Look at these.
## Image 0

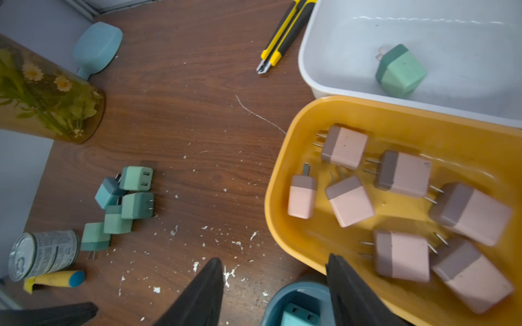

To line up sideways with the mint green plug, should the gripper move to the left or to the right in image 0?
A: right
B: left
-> A
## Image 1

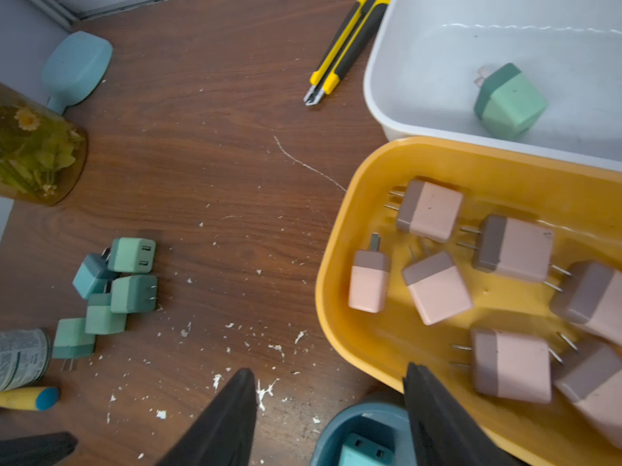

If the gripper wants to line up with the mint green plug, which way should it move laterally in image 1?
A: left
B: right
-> B
